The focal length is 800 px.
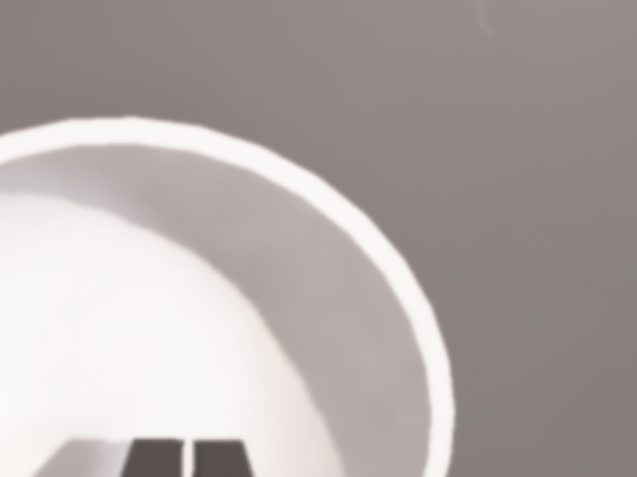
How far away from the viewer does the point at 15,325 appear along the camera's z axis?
0.14 meters

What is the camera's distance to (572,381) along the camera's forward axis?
6.39 inches

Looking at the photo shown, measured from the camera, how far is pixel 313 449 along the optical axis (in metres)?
0.15

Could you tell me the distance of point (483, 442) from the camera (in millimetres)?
164

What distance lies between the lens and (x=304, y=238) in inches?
5.13

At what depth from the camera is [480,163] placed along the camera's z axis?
0.15 meters

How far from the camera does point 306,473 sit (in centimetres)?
14.7

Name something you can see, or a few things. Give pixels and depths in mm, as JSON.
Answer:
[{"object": "bowl", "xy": [106, 339], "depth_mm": 142}]
